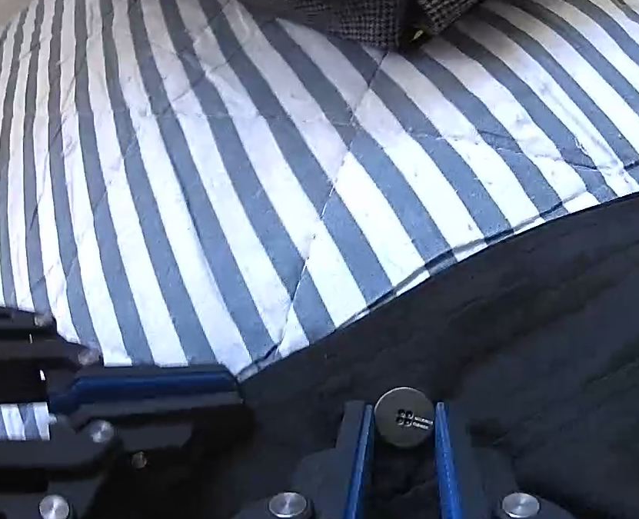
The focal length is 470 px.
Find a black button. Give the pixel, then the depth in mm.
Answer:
[404, 414], 122 mm

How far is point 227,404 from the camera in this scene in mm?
132

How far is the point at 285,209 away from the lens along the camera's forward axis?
0.167 metres

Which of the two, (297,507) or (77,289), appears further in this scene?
(77,289)

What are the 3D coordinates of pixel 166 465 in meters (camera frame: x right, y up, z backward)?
(-0.045, -0.056, -0.120)

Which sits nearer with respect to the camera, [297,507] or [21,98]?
[297,507]

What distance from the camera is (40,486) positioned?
8.9 centimetres

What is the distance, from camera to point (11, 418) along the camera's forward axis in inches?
6.33

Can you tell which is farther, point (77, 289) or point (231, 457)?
point (77, 289)

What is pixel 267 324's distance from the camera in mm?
152

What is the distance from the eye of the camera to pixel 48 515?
0.080 metres

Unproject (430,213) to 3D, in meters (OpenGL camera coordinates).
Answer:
(0.036, 0.015, -0.152)

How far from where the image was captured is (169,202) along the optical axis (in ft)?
0.597

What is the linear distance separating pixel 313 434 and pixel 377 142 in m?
0.103

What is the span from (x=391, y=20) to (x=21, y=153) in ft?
0.693

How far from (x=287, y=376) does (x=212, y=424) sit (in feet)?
0.091

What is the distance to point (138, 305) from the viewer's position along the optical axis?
167 mm

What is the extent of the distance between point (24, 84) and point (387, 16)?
0.253 meters
